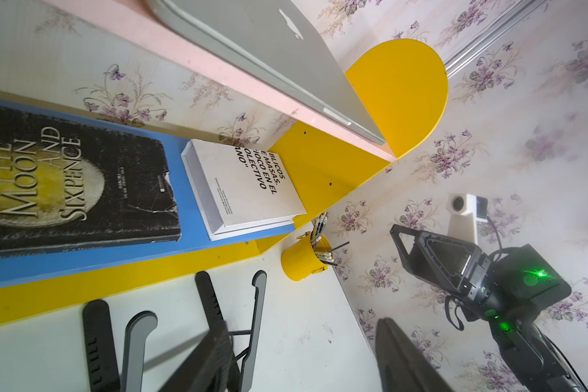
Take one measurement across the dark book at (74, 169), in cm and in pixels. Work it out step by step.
Physical span ~ 14.8 cm
Edge pixels: (74, 122), (74, 249)
Span in pixels = 249 - 122 = 127 px
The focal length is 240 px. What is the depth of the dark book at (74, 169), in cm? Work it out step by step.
Depth = focal length * physical span / span in pixels = 240 * 14.8 / 127 = 28.0 cm
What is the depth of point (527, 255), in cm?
34.1
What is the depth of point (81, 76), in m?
0.33
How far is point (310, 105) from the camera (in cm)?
18.8
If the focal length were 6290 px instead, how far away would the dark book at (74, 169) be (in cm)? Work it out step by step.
Depth = focal length * physical span / span in pixels = 6290 * 14.8 / 127 = 733.0 cm
